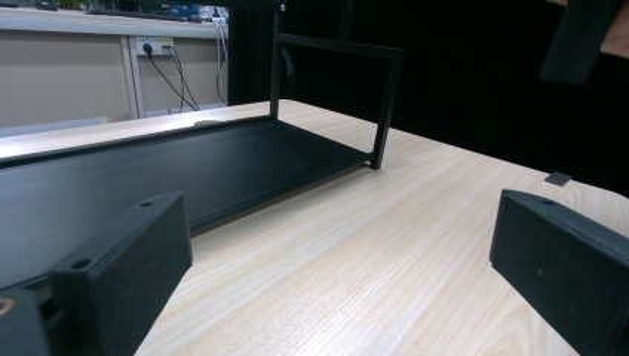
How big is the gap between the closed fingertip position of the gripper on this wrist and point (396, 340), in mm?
121

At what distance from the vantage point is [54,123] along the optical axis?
52.57 inches

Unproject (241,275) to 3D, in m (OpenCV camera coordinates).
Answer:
(-0.051, 0.068, 0.225)

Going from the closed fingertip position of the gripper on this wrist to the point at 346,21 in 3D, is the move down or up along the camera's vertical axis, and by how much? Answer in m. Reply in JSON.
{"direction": "up", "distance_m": 0.194}

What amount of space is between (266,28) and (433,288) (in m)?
1.42

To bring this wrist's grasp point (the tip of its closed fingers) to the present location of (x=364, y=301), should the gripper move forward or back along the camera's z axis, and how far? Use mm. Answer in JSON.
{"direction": "forward", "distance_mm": 99}

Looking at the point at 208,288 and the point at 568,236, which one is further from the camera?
the point at 208,288

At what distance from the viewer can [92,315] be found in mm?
56

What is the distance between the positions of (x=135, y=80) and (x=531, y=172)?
162.3cm

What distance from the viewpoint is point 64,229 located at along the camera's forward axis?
24.7cm

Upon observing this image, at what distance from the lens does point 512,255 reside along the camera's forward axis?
0.287ft

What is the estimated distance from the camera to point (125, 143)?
0.39 meters

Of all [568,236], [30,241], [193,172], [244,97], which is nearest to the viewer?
[568,236]

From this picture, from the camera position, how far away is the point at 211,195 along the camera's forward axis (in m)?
0.31

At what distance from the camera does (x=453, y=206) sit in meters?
0.34

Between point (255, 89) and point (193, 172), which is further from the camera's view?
point (255, 89)

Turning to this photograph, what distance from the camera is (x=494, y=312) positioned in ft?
0.70

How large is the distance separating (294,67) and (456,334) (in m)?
1.43

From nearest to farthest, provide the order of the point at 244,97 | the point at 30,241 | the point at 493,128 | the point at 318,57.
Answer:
the point at 30,241
the point at 493,128
the point at 318,57
the point at 244,97

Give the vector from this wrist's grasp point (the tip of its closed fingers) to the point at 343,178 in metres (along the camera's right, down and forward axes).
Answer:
(0.025, -0.007, 0.271)

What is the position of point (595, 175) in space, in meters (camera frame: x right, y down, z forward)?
(0.776, -0.008, 0.882)

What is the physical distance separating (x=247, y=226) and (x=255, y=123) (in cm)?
26.5

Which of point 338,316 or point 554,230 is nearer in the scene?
point 554,230

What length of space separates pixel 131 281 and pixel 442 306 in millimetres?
204

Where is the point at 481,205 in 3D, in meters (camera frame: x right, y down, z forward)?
(0.184, 0.030, 0.354)

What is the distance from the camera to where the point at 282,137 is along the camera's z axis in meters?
0.47

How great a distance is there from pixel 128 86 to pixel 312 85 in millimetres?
865
